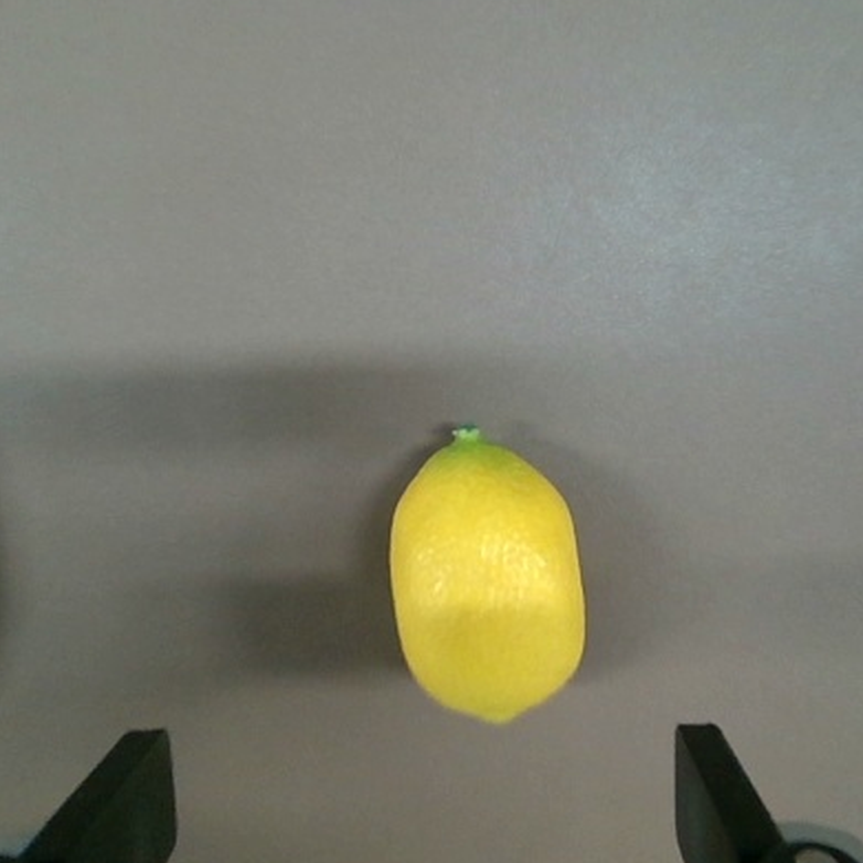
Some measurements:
<question>Actual length of the fruit at <486, 581>, please.</question>
<answer>~9.6 cm.</answer>
<question>I'm curious how wide the fruit at <486, 581> is.</question>
<answer>~5.8 cm.</answer>
